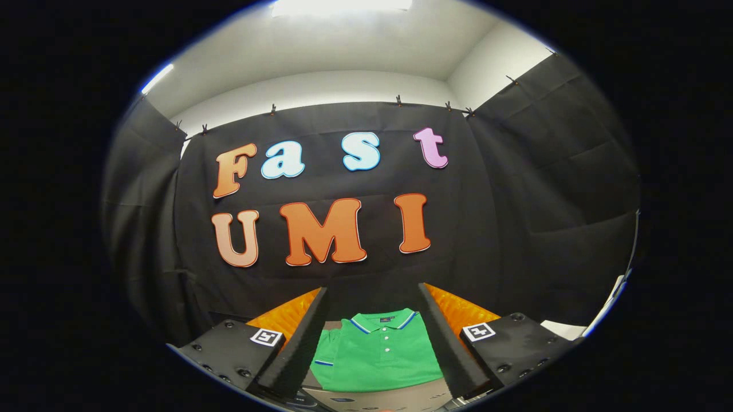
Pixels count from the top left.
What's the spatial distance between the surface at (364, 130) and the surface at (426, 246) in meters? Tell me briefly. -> 0.800 meters or so.
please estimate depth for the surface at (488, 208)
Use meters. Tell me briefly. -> Somewhere near 0.958 meters.
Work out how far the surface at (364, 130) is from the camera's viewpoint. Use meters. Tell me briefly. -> About 0.965 meters from the camera.
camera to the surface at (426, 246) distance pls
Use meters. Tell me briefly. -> Maybe 0.887 meters.
